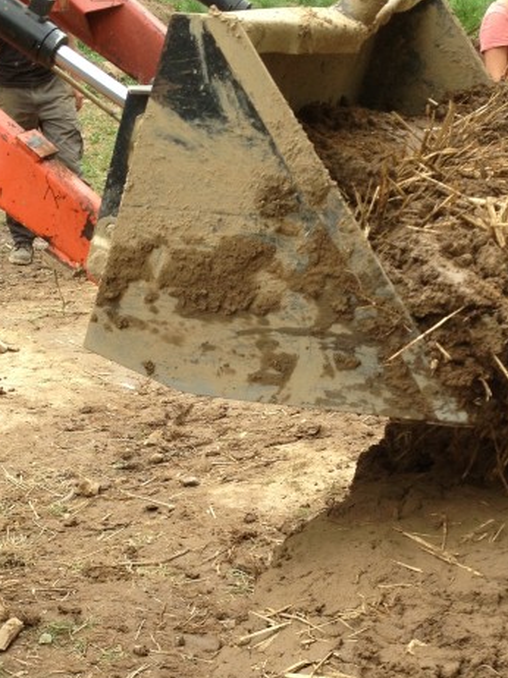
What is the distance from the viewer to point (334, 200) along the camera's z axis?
8.52 feet

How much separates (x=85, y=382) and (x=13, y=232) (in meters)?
2.35

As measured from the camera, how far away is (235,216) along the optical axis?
264cm

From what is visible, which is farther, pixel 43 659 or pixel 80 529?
pixel 80 529

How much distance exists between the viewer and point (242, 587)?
4.62 m

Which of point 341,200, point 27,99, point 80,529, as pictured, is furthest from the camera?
point 27,99

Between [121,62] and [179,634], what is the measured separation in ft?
7.76

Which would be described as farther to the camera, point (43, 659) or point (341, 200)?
point (43, 659)

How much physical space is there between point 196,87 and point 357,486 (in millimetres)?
1039

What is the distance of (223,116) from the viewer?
8.64 feet

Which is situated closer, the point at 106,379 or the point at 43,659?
the point at 43,659

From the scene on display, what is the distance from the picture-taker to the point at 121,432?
611 cm

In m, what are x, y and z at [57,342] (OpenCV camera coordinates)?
(-1.07, 0.02, 7.22)

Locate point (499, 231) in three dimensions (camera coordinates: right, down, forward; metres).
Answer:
(0.51, -0.22, 2.76)

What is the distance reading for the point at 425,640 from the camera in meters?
2.50

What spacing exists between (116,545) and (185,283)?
247 centimetres

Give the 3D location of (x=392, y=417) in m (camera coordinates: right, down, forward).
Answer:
(0.28, 0.16, 2.68)

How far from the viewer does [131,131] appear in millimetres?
2937

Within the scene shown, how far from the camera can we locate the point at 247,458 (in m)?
5.82

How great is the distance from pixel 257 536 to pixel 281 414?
4.67 feet

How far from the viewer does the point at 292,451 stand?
5.87 metres

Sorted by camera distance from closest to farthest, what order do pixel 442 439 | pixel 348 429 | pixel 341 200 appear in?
pixel 341 200 → pixel 442 439 → pixel 348 429

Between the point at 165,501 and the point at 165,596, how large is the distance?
829 millimetres
